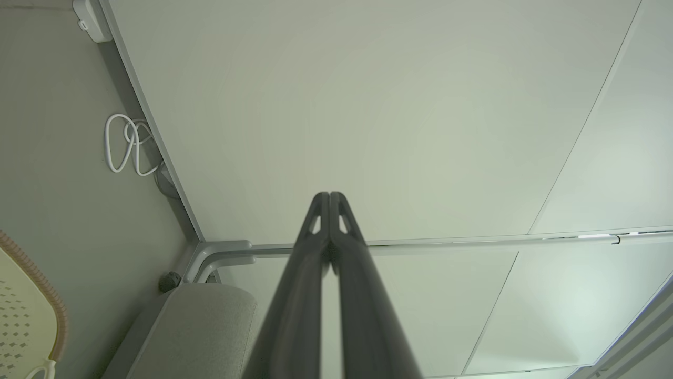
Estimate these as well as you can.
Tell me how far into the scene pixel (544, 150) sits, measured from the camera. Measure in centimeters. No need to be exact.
74 centimeters
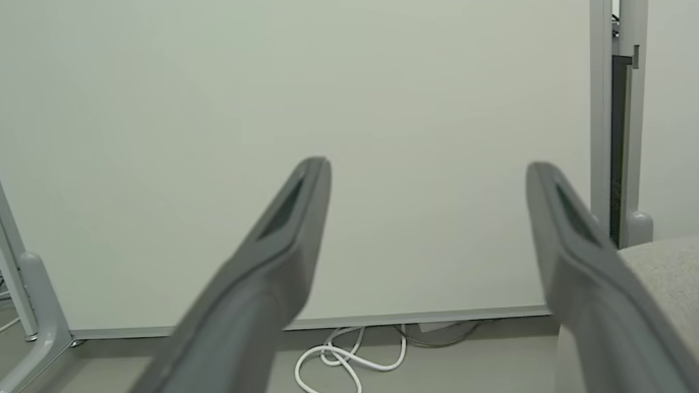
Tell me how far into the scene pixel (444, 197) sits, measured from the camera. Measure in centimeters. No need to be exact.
78 centimeters
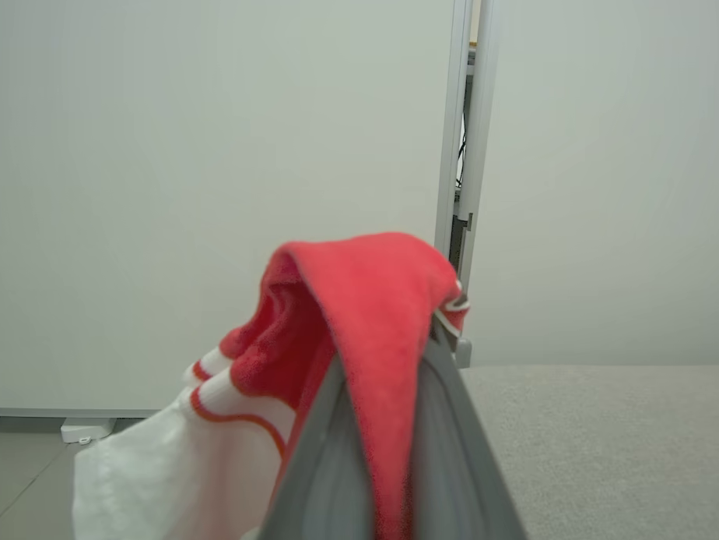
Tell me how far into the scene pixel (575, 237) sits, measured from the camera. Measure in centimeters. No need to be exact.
70 centimeters
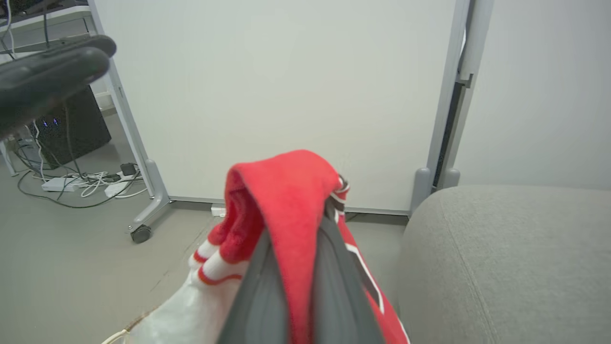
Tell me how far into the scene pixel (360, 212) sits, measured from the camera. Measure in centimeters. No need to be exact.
81 centimeters
